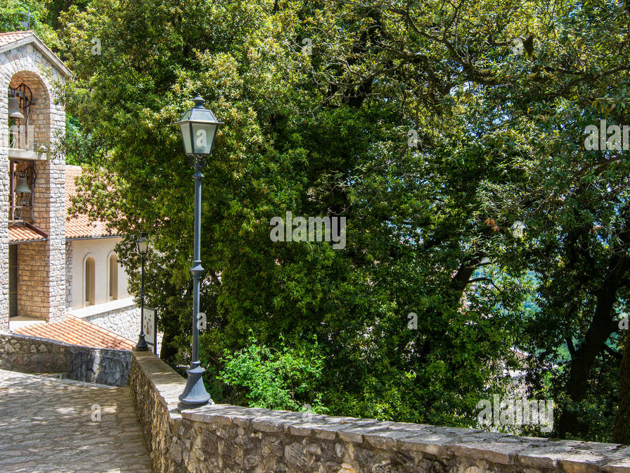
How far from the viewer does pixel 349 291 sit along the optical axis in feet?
32.6

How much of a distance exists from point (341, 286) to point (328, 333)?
85 cm

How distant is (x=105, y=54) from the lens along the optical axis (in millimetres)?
10899

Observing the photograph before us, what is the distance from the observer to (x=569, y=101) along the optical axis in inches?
318

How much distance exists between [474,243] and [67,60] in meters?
8.79

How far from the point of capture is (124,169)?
10788mm

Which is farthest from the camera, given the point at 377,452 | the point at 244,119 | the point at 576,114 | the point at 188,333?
the point at 188,333

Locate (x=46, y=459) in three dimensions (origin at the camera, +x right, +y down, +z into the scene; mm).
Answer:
(-3772, 3120, 8700)

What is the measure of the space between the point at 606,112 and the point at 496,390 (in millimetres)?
5755

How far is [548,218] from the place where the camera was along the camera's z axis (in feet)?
24.3

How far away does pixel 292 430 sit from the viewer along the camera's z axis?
517 centimetres

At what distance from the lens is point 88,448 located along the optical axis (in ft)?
30.4

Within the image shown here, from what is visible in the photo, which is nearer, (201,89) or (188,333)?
(201,89)

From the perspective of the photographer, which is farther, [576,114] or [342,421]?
[576,114]

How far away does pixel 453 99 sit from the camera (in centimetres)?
1009

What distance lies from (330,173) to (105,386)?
8.17m

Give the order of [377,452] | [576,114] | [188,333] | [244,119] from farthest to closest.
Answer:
1. [188,333]
2. [244,119]
3. [576,114]
4. [377,452]

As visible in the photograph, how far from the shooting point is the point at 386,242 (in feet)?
34.8

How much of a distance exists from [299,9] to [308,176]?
375cm

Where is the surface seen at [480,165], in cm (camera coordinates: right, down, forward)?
(284, -122, 1096)

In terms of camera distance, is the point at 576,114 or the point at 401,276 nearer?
the point at 576,114

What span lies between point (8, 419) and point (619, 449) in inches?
419

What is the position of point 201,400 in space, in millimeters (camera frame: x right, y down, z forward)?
(-1164, 1675, 6398)
